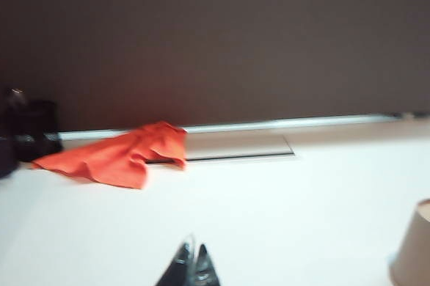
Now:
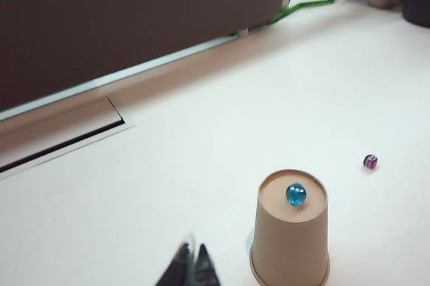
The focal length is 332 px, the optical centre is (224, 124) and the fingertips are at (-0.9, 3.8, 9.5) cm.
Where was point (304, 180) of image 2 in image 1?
out of view
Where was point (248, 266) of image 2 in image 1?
[389, 277]
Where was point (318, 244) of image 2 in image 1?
out of view
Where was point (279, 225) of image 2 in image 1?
out of view
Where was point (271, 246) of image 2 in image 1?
[420, 253]
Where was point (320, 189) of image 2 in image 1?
out of view
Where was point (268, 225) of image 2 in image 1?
[422, 231]
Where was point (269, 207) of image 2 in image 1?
[427, 218]
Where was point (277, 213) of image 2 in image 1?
out of view
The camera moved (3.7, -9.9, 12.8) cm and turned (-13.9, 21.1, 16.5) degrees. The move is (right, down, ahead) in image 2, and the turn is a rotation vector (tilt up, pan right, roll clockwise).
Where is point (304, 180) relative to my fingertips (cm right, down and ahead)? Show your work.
Match in image 1: out of view, so can't triangulate
Depth ≈ 26.7 cm
Right of the camera = (x − centre x) × depth / focal length = (304 − 224) × 26.7 / 332 = 6.4 cm
Down from the camera = (y − centre y) × depth / focal length = (180 − 124) × 26.7 / 332 = 4.5 cm
Offset = (right, down, depth) − fingertips = (6.4, 4.5, 26.7) − (-0.9, 3.8, 9.5) = (7.3, 0.7, 17.2) cm
Between the fingers? no
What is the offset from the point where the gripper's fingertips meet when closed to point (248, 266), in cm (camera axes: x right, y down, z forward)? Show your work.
Match in image 1: (389, 277)
Lens distortion: small
Corrected for the turn = (389, 277) rotated by (13.9, -21.1, -16.5) degrees = (270, 149)
Shift in y = 149 − 266 = -117 px
Pixels from centre = 149 − 124 = 25 px
Depth = (focal length × move down − pixels from centre × move ahead) / shift = (332 × (-9.9) − 25 × 12.8) / (-117) = (-3286.8 − 320) / (-117) = -3606.8 / (-117) = 30.8 cm
Right of the camera = (x − centre x) × depth / focal length = (248 − 224) × 30.8 / 332 = 2.2 cm
Down from the camera = (y − centre y) × depth / focal length = (266 − 124) × 30.8 / 332 = 13.2 cm
Offset = (right, down, depth) − fingertips = (2.2, 13.2, 30.8) − (-0.9, 3.8, 9.5) = (3.1, 9.4, 21.3) cm
Between the fingers? no
